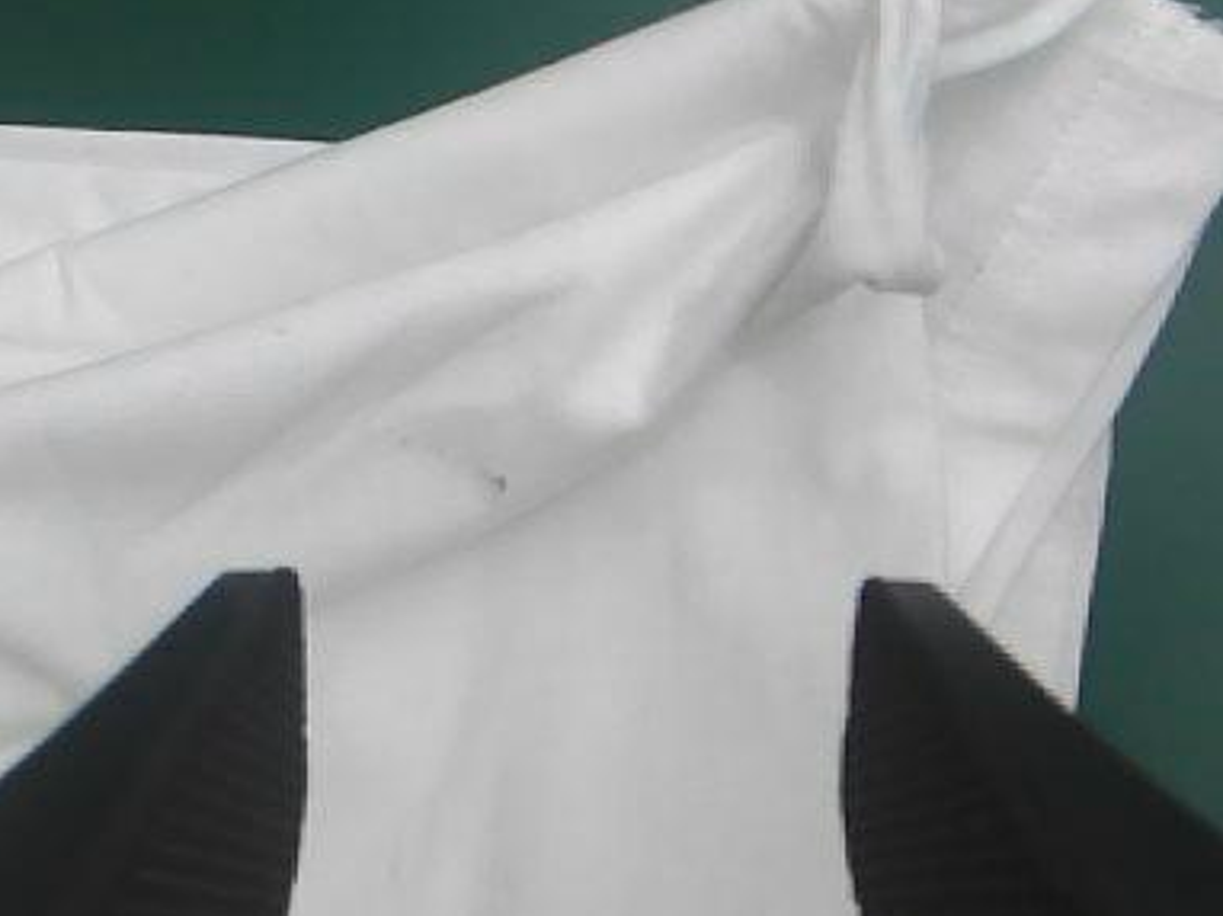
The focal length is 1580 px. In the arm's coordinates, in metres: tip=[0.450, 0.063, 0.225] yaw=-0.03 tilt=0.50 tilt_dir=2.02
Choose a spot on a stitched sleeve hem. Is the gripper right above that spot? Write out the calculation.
Stitched sleeve hem: at (1074, 120)
Where the gripper would land: (765, 536)
Gap right in the picture ≈ 0.047 m
Gap up in the picture ≈ 0.066 m
Picture right, in the arm's axes = (cos(yaw), sin(yaw)) = (cos(-0.03), sin(-0.03)) = (1.000, -0.030)
Picture up, in the arm's axes = (-sin(yaw), cos(yaw)) = (0.030, 1.000)
Move = gap right * picture right + gap up * picture up = 0.047 * (1.000, -0.030) + 0.066 * (0.030, 1.000) = (0.049, 0.065) m
Goal = tip + move = (0.450, 0.063) + (0.049, 0.065) = (0.499, 0.128) m
Length of the move = sqrt(0.049^2 + 0.065^2) = 0.081 m
Lined up (within 0.02 m)? 0.081 >= 0.02, so no
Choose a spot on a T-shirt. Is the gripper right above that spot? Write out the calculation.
T-shirt: at (174, 347)
Where the gripper would land: (765, 536)
Gap right in the picture ≈ -0.096 m
Gap up in the picture ≈ 0.028 m
Picture right, in the arm's axes = (cos(yaw), sin(yaw)) = (cos(-0.03), sin(-0.03)) = (1.000, -0.030)
Picture up, in the arm's axes = (-sin(yaw), cos(yaw)) = (0.030, 1.000)
Move = gap right * picture right + gap up * picture up = -0.096 * (1.000, -0.030) + 0.028 * (0.030, 1.000) = (-0.095, 0.031) m
Goal = tip + move = (0.450, 0.063) + (-0.095, 0.031) = (0.355, 0.094) m
Length of the move = sqrt((-0.095)^2 + 0.031^2) = 0.100 m
Lined up (within 0.02 m)? 0.100 >= 0.02, so no
